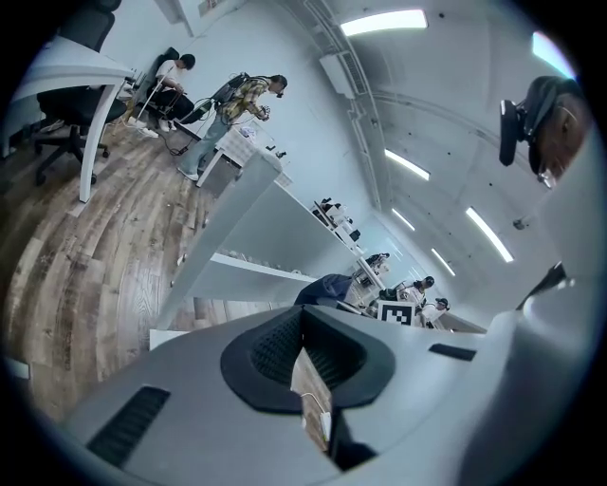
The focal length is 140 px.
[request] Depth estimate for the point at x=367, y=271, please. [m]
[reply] 2.12m
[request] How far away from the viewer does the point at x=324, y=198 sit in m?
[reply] 4.69m
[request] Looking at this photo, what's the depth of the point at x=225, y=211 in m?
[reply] 0.13m
